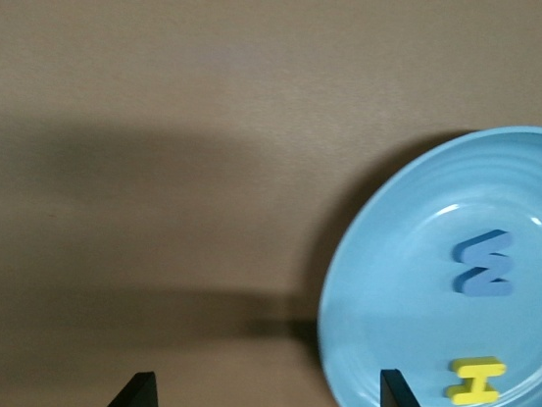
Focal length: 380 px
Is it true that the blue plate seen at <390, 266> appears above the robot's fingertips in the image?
Yes.

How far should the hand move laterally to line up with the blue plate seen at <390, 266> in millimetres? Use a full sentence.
Lining my fingers up with the blue plate seen at <390, 266> takes a sideways move of 65 mm right.

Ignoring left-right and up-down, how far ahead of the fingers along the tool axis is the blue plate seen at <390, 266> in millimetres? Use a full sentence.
Depth-wise, along the approach, the blue plate seen at <390, 266> lies in front of the fingers by 52 mm.

